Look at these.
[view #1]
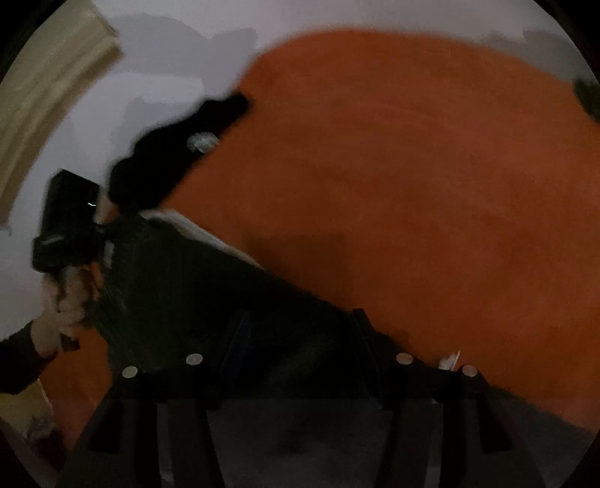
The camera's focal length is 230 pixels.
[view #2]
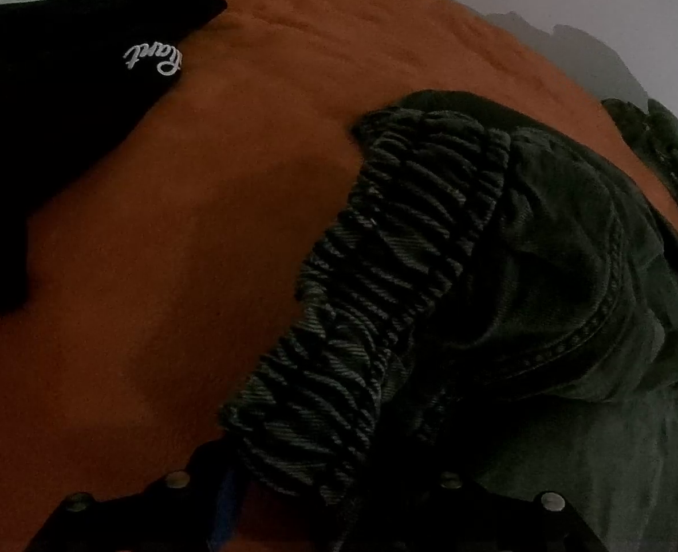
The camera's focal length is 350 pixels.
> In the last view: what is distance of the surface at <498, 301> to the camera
9.8 cm.
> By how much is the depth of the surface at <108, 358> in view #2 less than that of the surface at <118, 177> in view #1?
30.4 cm.
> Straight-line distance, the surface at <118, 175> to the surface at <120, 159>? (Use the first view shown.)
6.5 cm.
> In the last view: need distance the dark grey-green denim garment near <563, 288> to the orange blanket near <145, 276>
16.4 cm.
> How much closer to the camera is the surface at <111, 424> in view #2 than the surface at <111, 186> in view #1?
31.8 cm.
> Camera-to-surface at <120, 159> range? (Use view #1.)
44.2 cm.
